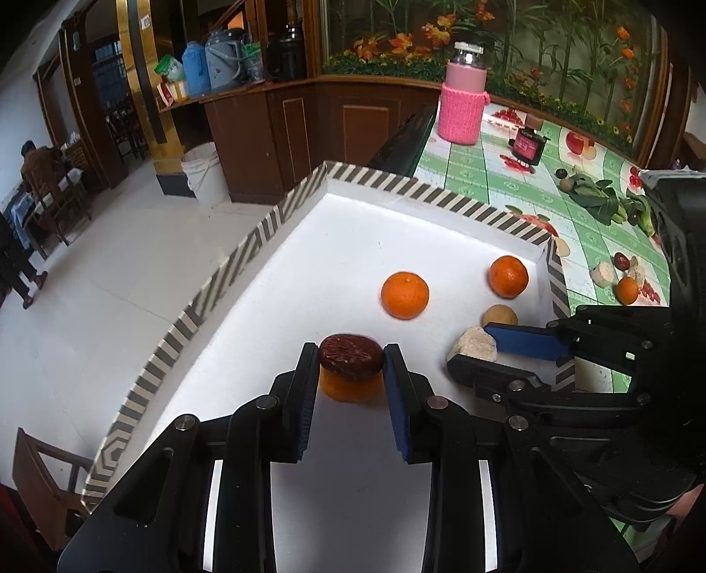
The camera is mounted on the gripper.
object width the orange fruit at (405, 291): 3.1 centimetres.
closer: the pink knitted-sleeve jar at (462, 108) or the orange fruit at (405, 291): The orange fruit.
